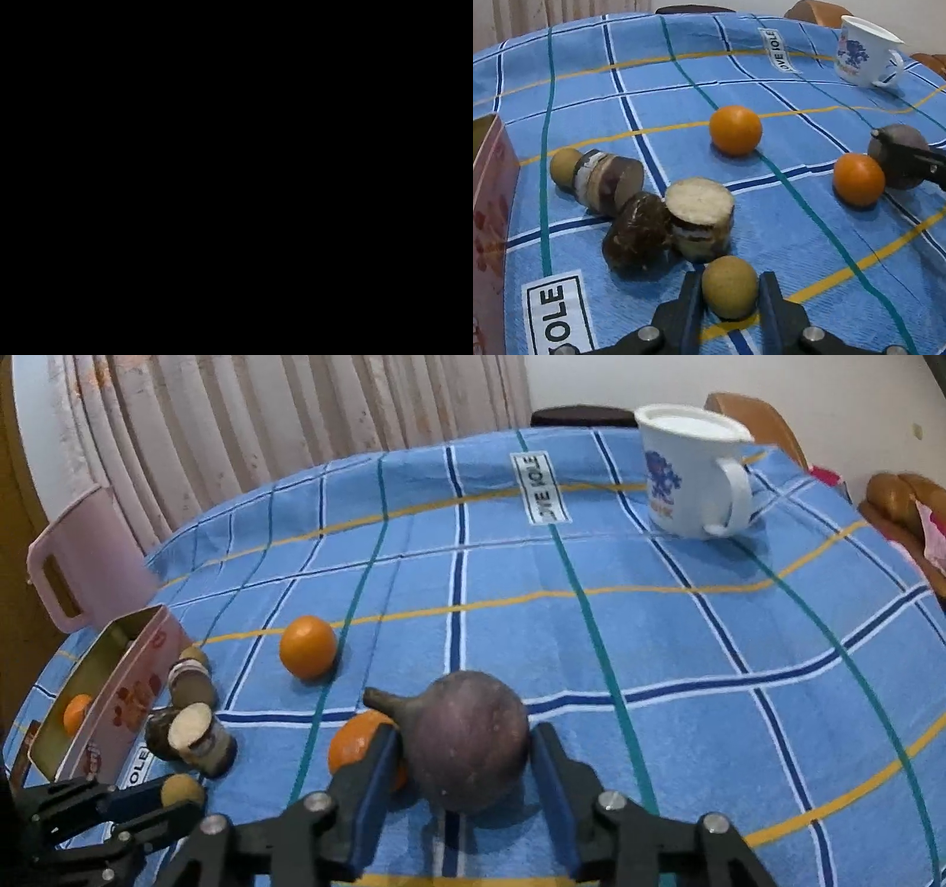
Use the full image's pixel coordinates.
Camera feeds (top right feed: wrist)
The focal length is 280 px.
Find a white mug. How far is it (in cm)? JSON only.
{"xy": [866, 52], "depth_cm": 31.9}
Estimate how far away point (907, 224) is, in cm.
17.0
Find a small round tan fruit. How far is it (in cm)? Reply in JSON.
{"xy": [730, 293], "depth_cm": 10.9}
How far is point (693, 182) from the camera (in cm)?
13.7
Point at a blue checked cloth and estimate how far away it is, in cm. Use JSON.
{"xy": [816, 223], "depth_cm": 16.3}
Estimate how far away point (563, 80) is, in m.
0.266
